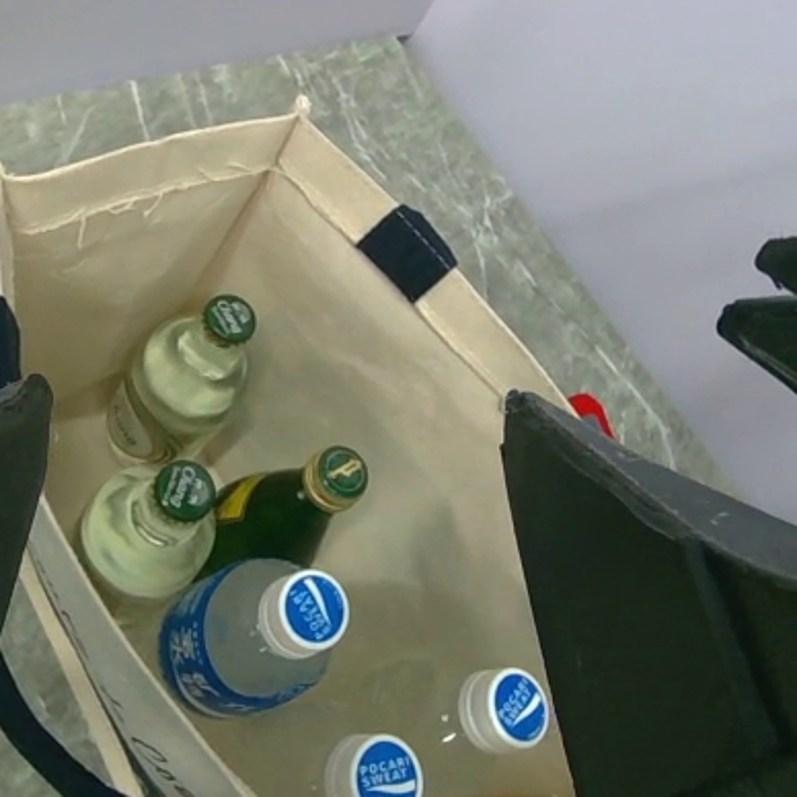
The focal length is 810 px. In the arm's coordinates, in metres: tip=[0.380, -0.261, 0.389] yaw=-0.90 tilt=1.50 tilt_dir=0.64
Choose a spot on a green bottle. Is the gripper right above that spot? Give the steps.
Green bottle: pixel (274, 514)
Where the gripper would land: (85, 623)
Gap right in the picture ≈ 0.090 m
Gap up in the picture ≈ 0.074 m
Picture right, in the arm's axes = (cos(yaw), sin(yaw)) = (cos(-0.90), sin(-0.90)) = (0.622, -0.783)
Picture up, in the arm's axes = (-sin(yaw), cos(yaw)) = (0.783, 0.622)
Move = gap right × picture right + gap up × picture up = 0.090 × (0.622, -0.783) + 0.074 × (0.783, 0.622) = (0.114, -0.024) m
Goal = tip + move = (0.380, -0.261) + (0.114, -0.024) = (0.494, -0.285) m
Length of the move = √(0.114² + (-0.024)²) = 0.116 m
Lined up (within 0.02 m)? 0.116 ≥ 0.02, so no
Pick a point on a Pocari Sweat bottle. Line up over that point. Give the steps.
Pocari Sweat bottle: pixel (247, 641)
Where the gripper would land: (85, 623)
Gap right in the picture ≈ 0.066 m
Gap up in the picture ≈ 0.003 m
Picture right, in the arm's axes = (cos(yaw), sin(yaw)) = (cos(-0.90), sin(-0.90)) = (0.622, -0.783)
Picture up, in the arm's axes = (-sin(yaw), cos(yaw)) = (0.783, 0.622)
Move = gap right × picture right + gap up × picture up = 0.066 × (0.622, -0.783) + 0.003 × (0.783, 0.622) = (0.043, -0.050) m
Goal = tip + move = (0.380, -0.261) + (0.043, -0.050) = (0.423, -0.311) m
Length of the move = √(0.043² + (-0.050)²) = 0.066 m
Lined up before moving (within 0.02 m)? 0.066 ≥ 0.02, so no
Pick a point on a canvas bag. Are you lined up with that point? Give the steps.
Canvas bag: pixel (99, 247)
Where the gripper would land: (85, 623)
Gap right in the picture ≈ -0.023 m
Gap up in the picture ≈ 0.148 m
Picture right, in the arm's axes = (cos(yaw), sin(yaw)) = (cos(-0.90), sin(-0.90)) = (0.622, -0.783)
Picture up, in the arm's axes = (-sin(yaw), cos(yaw)) = (0.783, 0.622)
Move = gap right × picture right + gap up × picture up = -0.023 × (0.622, -0.783) + 0.148 × (0.783, 0.622) = (0.102, 0.110) m
Goal = tip + move = (0.380, -0.261) + (0.102, 0.110) = (0.482, -0.151) m
Length of the move = √(0.102² + 0.110²) = 0.150 m
Lined up (within 0.02 m)? 0.150 ≥ 0.02, so no
